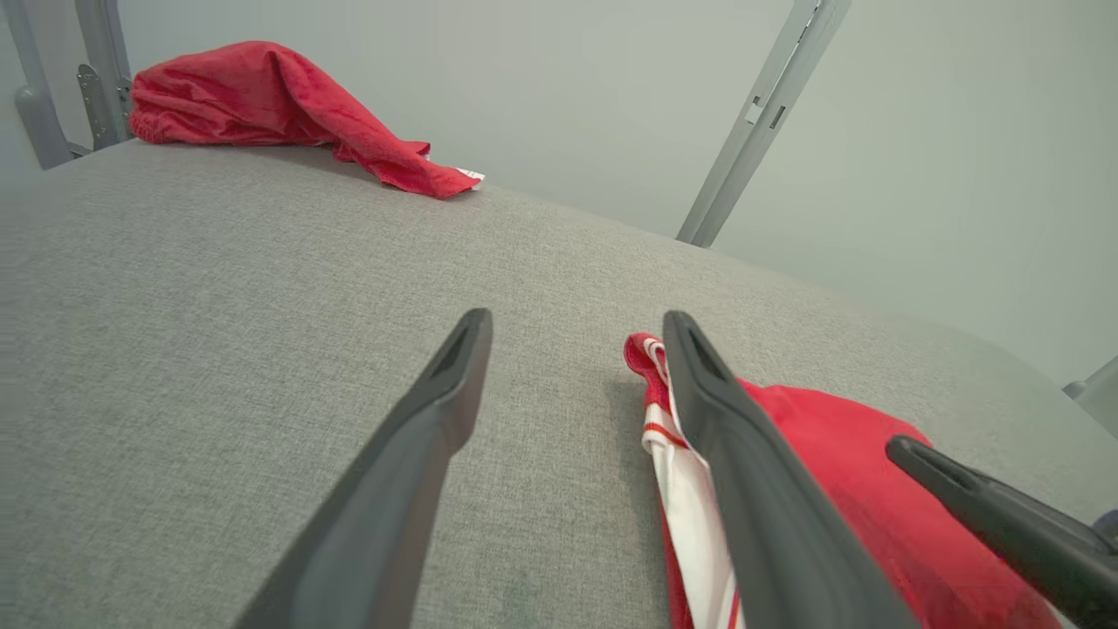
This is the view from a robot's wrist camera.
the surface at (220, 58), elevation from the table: 0.07 metres
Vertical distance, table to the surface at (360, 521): 0.12 metres
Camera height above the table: 0.18 metres
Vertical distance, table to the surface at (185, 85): 0.04 metres
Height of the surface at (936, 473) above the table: 0.07 metres
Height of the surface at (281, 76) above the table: 0.06 metres
